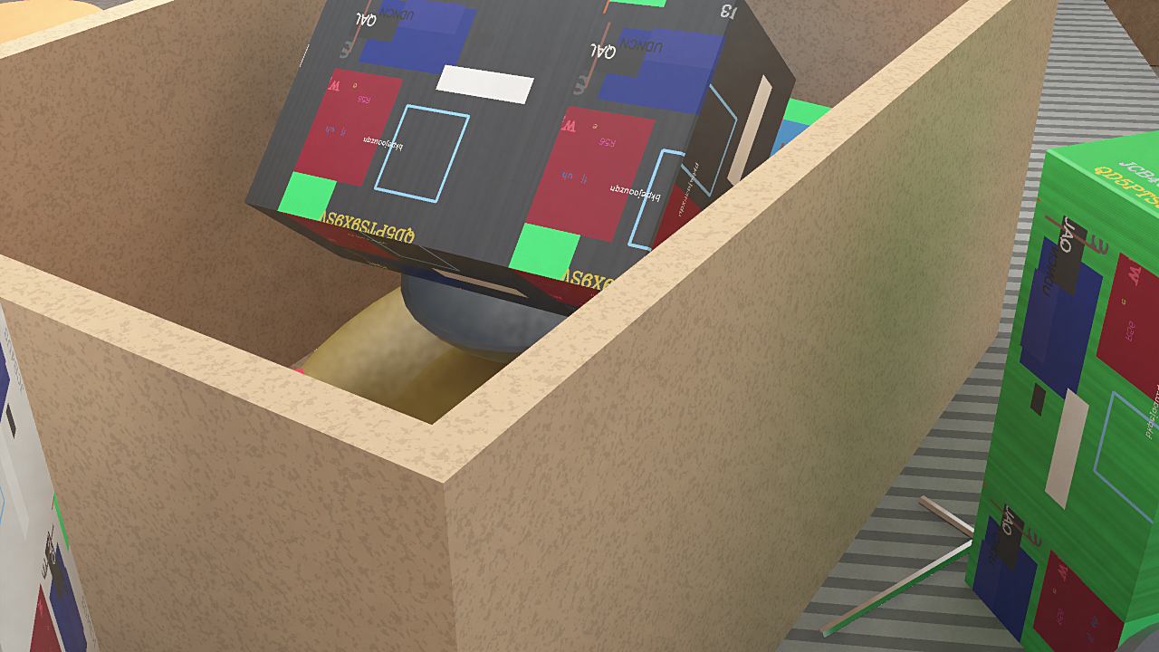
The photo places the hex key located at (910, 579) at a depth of 43.4 centimeters.
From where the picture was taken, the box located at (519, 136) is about 39.7 centimeters away.
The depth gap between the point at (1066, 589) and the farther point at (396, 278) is 21.7 centimeters.
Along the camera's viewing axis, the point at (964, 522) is 45.8 centimeters out.
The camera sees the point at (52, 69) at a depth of 41.4 centimeters.
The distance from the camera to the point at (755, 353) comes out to 32.1 centimeters.
